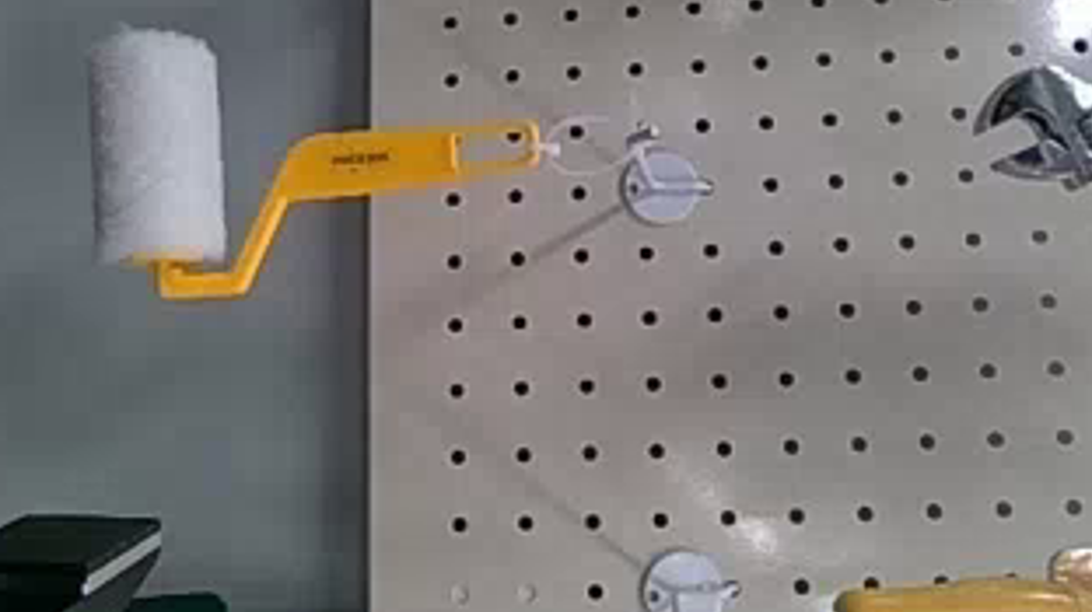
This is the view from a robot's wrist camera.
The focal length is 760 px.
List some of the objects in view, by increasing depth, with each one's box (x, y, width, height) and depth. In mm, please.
- yellow handled brush: [91, 31, 451, 270], 253 mm
- white pegboard hook: [620, 122, 94, 105], 345 mm

